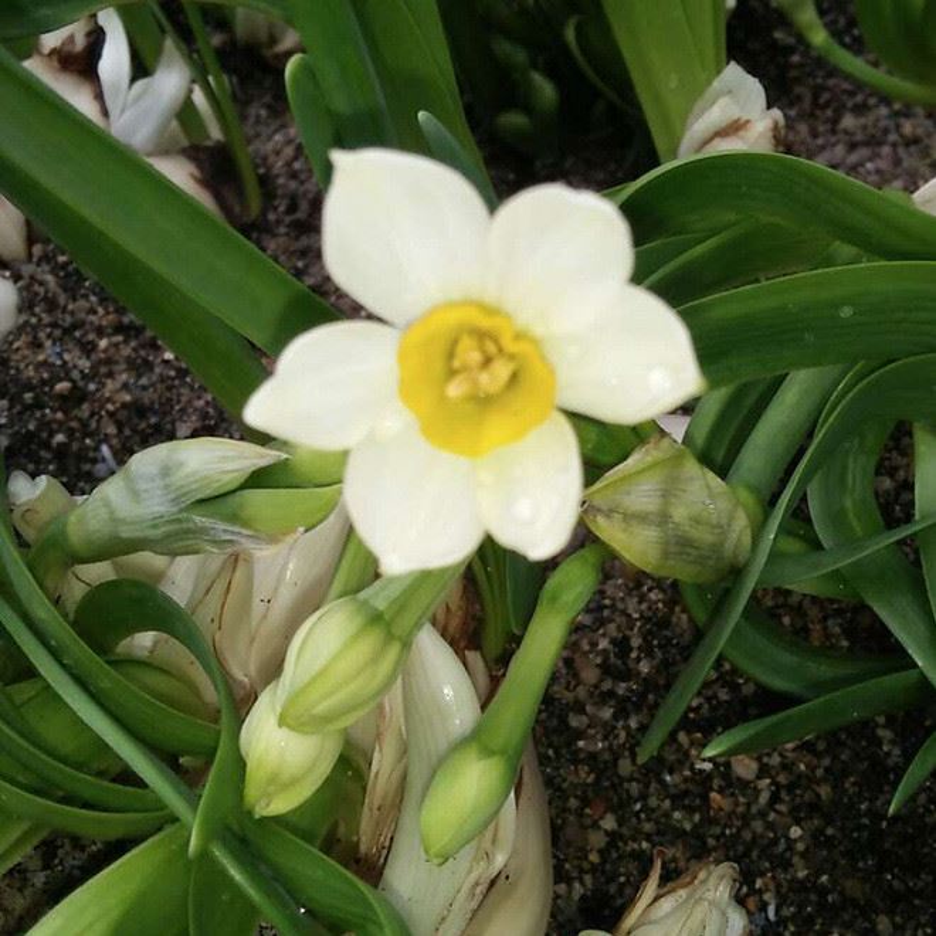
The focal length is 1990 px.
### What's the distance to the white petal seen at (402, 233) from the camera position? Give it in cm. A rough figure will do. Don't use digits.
Sixteen centimetres

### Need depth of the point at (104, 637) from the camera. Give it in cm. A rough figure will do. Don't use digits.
Twenty-five centimetres

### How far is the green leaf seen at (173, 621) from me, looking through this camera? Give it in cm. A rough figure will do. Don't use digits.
Twenty-three centimetres

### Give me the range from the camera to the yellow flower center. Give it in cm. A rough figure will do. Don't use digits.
Seventeen centimetres

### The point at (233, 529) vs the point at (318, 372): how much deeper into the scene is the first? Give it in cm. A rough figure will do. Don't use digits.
Five centimetres

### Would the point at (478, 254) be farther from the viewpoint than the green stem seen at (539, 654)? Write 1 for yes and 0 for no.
0

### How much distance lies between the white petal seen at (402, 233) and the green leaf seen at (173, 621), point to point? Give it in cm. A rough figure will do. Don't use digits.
Eight centimetres

